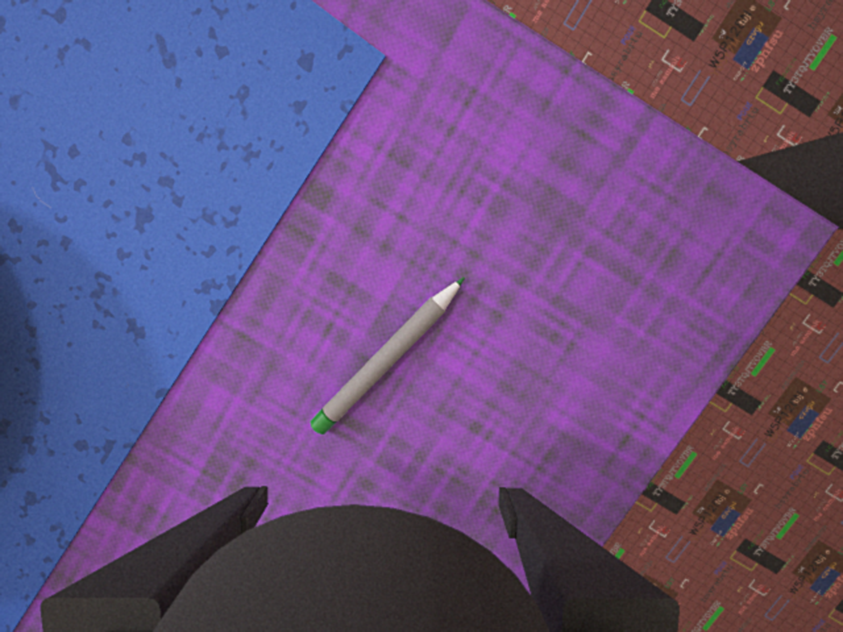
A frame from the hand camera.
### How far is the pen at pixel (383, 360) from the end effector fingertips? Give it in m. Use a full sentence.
From the fingertips, the distance to the pen at pixel (383, 360) comes to 0.070m.

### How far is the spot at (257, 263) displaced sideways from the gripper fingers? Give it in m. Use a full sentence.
To line the gripper up with the spot at (257, 263), it needs to move 0.061m left.

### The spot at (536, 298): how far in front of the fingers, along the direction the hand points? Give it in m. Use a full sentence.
Along the tool axis, the spot at (536, 298) sits beyond the tool tip by 0.070m.

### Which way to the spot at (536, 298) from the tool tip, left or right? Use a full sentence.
Relative to the end effector, the spot at (536, 298) falls on the right.

